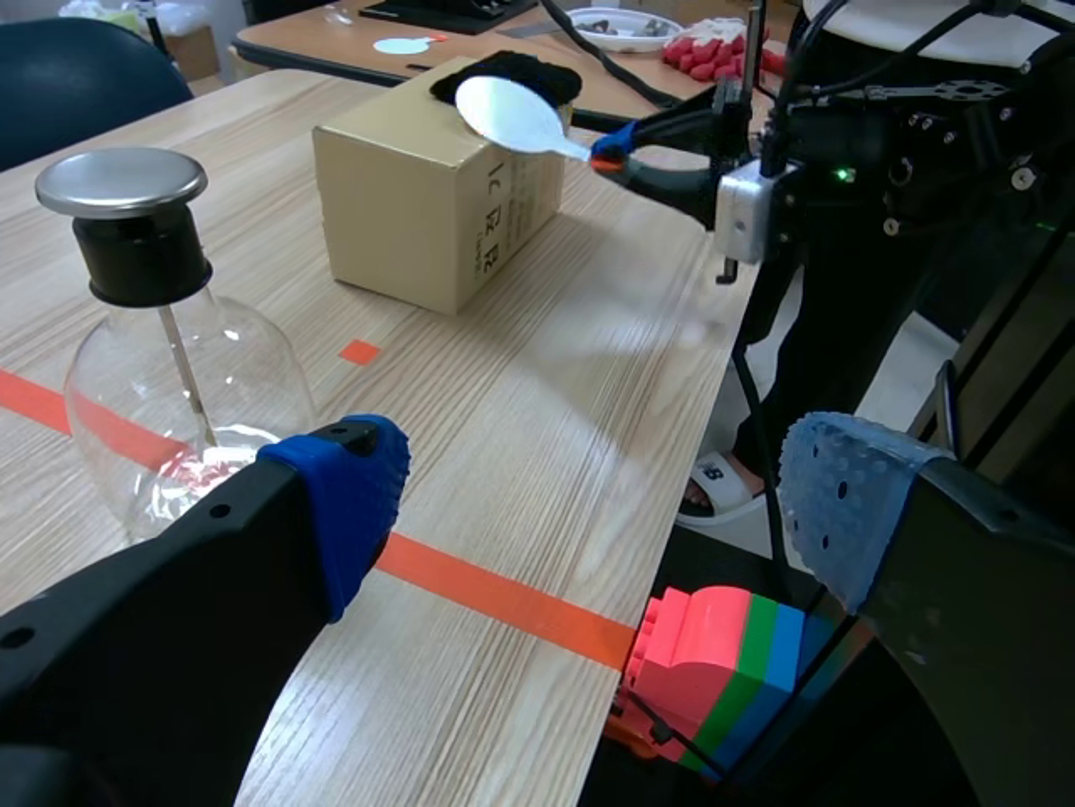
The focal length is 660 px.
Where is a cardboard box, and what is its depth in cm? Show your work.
Pixel: (427, 205)
Edges: (349, 111), (497, 270)
Span in pixels = √((497 - 349)² + (270 - 111)²) = 217 px
Actual span ≈ 13.3 cm
Distance from the camera = focal length · actual span / span in pixels = 660 · 13.3 / 217 = 40.5 cm
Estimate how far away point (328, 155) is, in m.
0.386
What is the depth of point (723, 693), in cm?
22.9
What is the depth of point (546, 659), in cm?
26.6
